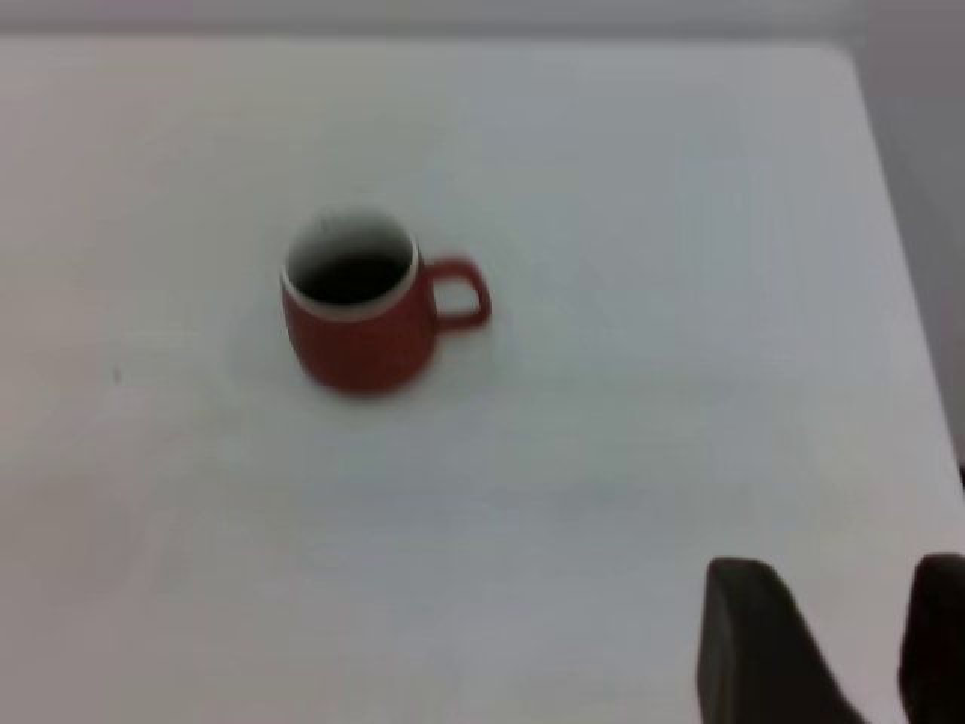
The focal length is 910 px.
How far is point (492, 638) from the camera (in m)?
0.52
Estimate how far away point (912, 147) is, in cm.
80.0
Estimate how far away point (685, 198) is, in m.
0.70
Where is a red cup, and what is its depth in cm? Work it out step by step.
Location: (355, 340)
Opposite edges: (318, 225), (426, 365)
Apparent size = √((426 - 318)² + (365 - 225)²) = 177 px
Actual size ≈ 11.2 cm
Distance from the camera = focal length × actual size / apparent size = 910 × 11.2 / 177 = 57.6 cm
